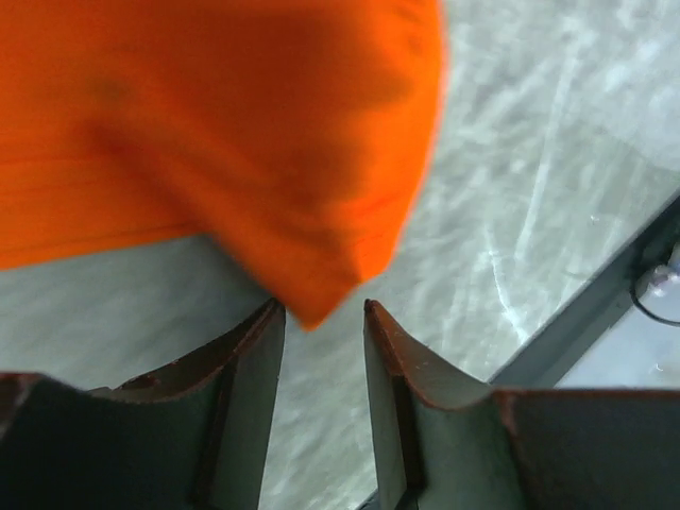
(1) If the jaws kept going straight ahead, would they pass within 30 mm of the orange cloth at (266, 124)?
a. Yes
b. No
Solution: b. No
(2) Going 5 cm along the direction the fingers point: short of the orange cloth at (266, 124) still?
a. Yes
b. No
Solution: b. No
